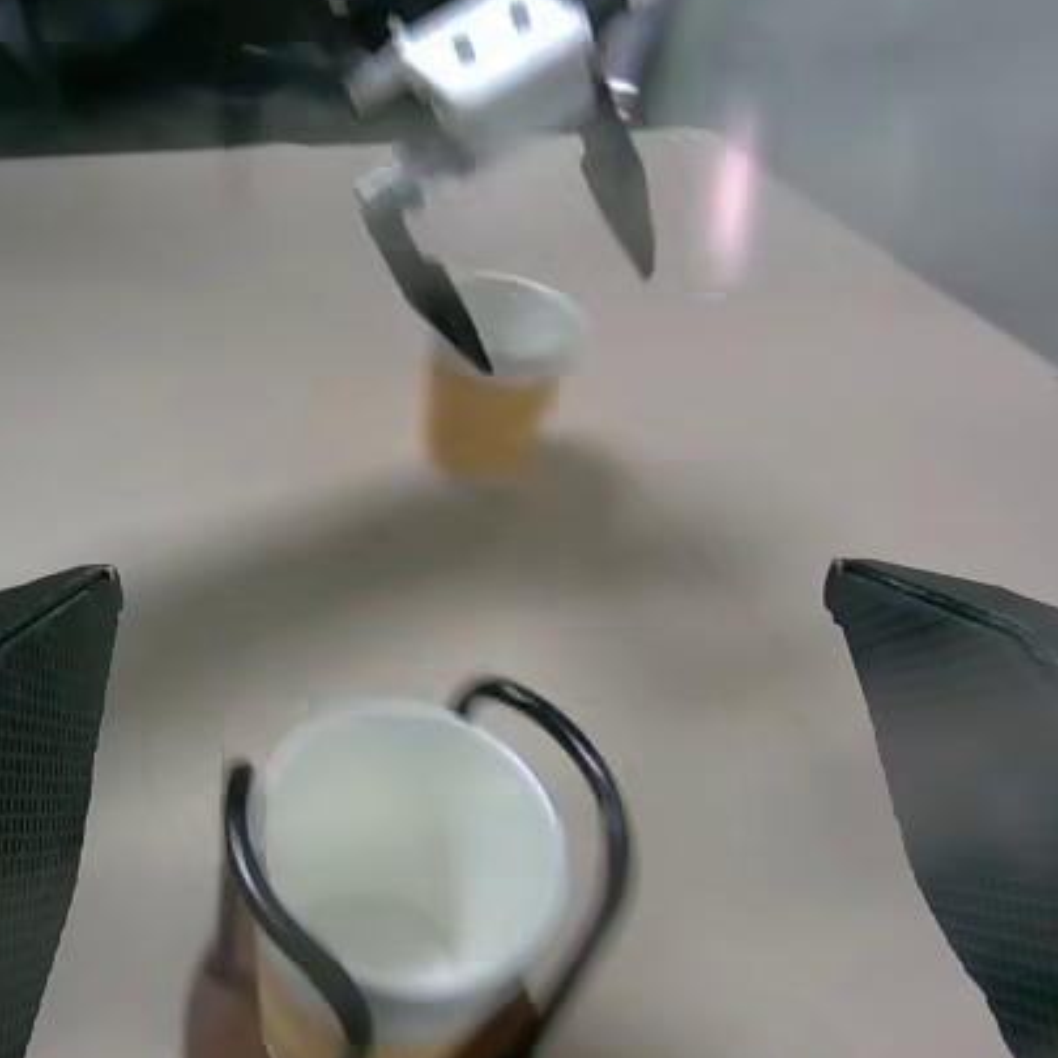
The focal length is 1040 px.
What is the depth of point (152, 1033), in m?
0.289
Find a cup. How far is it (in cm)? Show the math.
Pixel: (481, 416)
Opposite edges: (452, 471), (533, 283)
Size in pixels = √((533 - 452)² + (471 - 283)²) = 205 px
Physical size ≈ 9.7 cm
Depth = focal length · physical size / size in pixels = 1040 · 9.7 / 205 = 49.2 cm
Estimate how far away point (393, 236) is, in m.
0.351
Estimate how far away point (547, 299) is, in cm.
49.1
